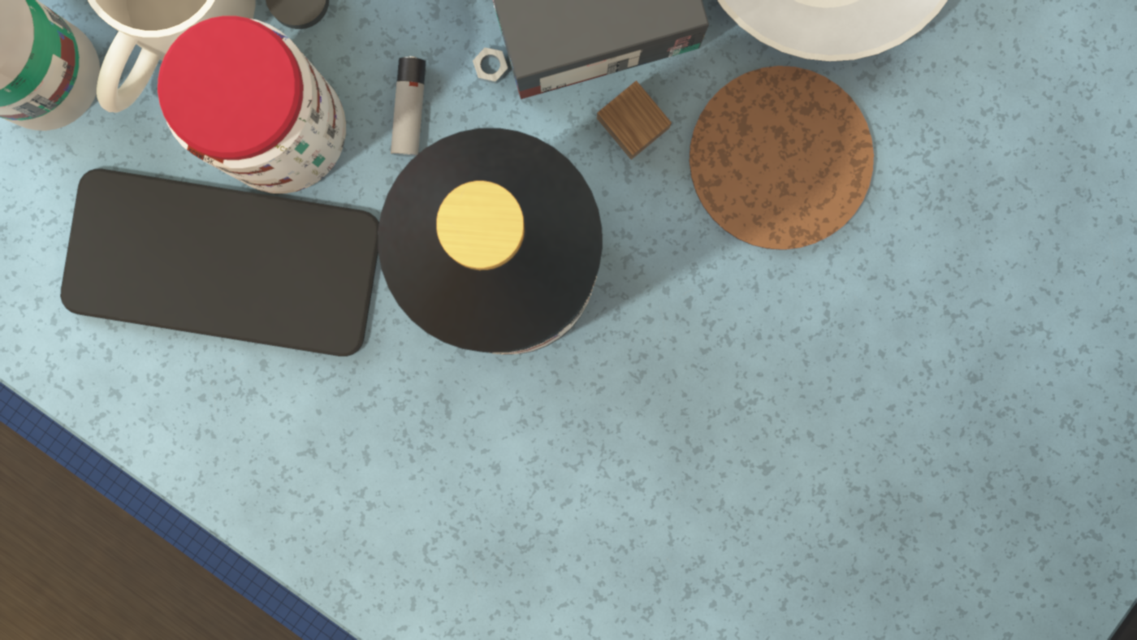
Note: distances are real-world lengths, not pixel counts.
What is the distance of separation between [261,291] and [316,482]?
10.3 centimetres

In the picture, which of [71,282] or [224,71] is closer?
[224,71]

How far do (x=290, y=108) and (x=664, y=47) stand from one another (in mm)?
209

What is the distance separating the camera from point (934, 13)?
90.2 centimetres

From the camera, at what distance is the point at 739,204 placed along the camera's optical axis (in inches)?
36.26

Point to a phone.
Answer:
(220, 262)

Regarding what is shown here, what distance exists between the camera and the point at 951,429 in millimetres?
922

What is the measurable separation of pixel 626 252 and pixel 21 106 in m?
0.310

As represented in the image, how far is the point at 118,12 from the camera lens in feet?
2.948

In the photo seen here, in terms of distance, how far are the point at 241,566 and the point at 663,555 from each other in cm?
84.7

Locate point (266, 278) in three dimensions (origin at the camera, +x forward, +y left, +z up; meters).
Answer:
(0.916, 0.156, 0.021)

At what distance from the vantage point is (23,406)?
5.524ft

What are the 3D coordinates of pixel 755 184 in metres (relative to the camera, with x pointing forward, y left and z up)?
(0.921, -0.097, 0.070)

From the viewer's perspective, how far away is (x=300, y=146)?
2.687ft

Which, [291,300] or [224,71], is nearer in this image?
[224,71]

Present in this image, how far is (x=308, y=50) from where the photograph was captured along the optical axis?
92.7 cm

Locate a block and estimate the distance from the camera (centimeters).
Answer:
(633, 119), 90.4 centimeters

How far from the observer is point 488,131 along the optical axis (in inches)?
27.15
